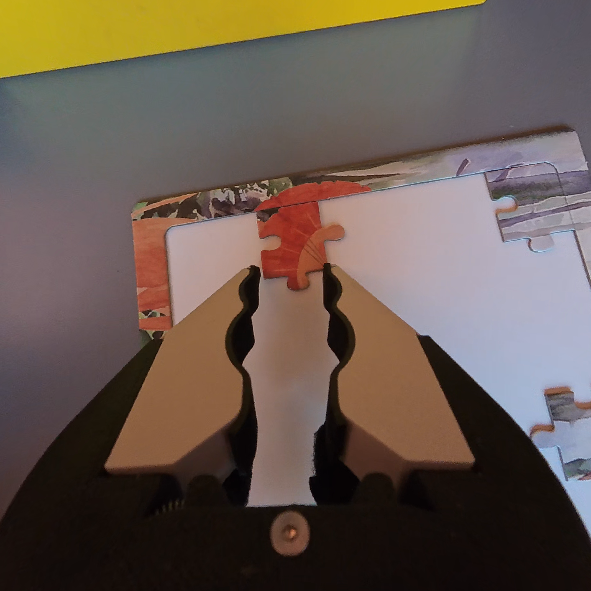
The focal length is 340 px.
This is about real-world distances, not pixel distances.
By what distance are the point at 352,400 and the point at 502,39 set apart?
7.87 inches

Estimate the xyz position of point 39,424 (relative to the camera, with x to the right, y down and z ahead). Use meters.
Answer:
(-0.119, 0.060, 0.157)

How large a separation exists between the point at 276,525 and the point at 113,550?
23mm

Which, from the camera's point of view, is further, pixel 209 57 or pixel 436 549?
pixel 209 57

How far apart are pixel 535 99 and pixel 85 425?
0.221 m

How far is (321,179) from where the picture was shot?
0.165 metres

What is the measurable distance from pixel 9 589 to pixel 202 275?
0.126m

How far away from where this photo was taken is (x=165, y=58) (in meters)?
0.184

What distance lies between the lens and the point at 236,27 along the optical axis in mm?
171

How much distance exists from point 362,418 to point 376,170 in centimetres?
12.9

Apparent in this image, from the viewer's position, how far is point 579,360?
14.2cm

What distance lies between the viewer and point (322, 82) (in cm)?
17.4

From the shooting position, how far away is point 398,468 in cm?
6.3

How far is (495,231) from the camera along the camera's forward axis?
0.154 meters

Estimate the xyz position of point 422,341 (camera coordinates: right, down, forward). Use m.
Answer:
(0.035, 0.013, 0.092)

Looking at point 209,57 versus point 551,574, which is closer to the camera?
point 551,574

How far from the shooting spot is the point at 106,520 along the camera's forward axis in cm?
5.5

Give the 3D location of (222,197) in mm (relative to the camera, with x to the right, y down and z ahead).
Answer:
(-36, -49, 168)

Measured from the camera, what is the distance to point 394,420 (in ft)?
0.233
